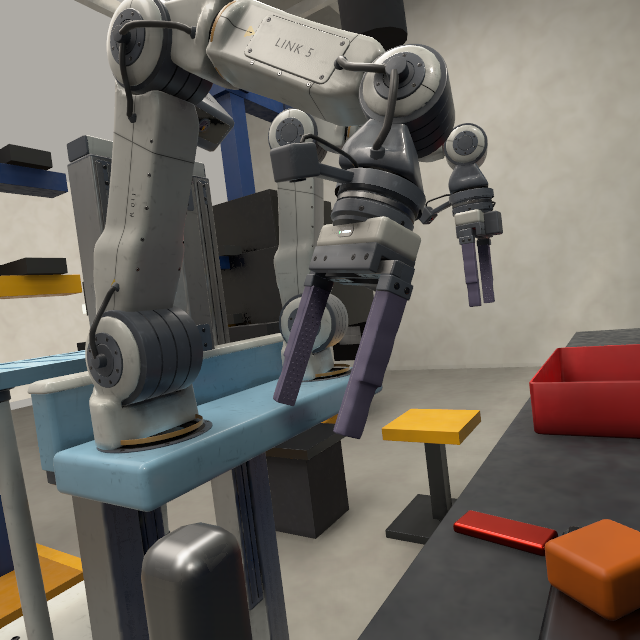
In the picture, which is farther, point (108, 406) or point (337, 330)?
point (337, 330)

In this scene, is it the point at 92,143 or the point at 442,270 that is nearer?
the point at 92,143

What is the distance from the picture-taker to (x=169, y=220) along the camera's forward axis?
52.9 cm

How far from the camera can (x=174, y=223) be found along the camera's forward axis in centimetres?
53.7

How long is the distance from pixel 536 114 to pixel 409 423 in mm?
5261

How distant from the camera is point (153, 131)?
1.586 feet

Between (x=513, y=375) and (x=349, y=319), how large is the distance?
106.97 inches

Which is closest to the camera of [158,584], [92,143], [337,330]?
[158,584]

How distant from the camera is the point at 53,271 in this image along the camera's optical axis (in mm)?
2416

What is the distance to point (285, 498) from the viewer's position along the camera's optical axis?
248.6 centimetres

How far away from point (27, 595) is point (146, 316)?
19.64 inches

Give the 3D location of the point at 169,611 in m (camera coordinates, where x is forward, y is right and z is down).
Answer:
(0.120, -0.038, 0.074)

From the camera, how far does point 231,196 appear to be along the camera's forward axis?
13.561 ft

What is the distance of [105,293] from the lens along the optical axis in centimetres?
53.8

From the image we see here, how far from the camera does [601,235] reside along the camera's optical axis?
5.704 m

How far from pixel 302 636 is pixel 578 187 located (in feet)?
19.268

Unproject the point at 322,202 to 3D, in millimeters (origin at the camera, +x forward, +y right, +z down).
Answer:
(875, 5, -217)

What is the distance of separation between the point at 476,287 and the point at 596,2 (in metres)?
6.690

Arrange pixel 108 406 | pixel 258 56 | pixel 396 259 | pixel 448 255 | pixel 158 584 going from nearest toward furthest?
1. pixel 158 584
2. pixel 396 259
3. pixel 258 56
4. pixel 108 406
5. pixel 448 255

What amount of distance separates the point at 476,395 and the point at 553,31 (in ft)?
14.829

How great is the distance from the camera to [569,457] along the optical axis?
2.779 feet

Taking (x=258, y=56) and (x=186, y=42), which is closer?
(x=258, y=56)

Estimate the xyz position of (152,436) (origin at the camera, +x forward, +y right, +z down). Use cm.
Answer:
(56.6, -20.0, 13.9)
